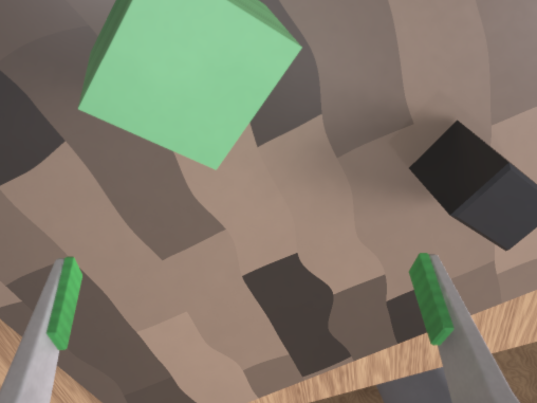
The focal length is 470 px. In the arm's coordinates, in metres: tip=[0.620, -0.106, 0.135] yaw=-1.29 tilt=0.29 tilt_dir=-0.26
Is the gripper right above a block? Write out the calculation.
Block: pixel (184, 56)
Spot straight below the gripper: (211, 135)
Error right in the picture ≈ -0.011 m
Error up in the picture ≈ 0.045 m
Picture right, in the arm's axes = (cos(yaw), sin(yaw)) = (cos(-1.29), sin(-1.29)) = (0.277, -0.961)
Picture up, in the arm's axes = (-sin(yaw), cos(yaw)) = (0.961, 0.277)
Move = error right · picture right + error up · picture up = -0.011 · (0.277, -0.961) + 0.045 · (0.961, 0.277) = (0.040, 0.023) m
Goal = tip + move = (0.620, -0.106) + (0.040, 0.023) = (0.660, -0.083) m
Length of the move = √(0.040² + 0.023²) = 0.046 m
Lined up (within 0.02 m)? 0.046 ≥ 0.02, so no
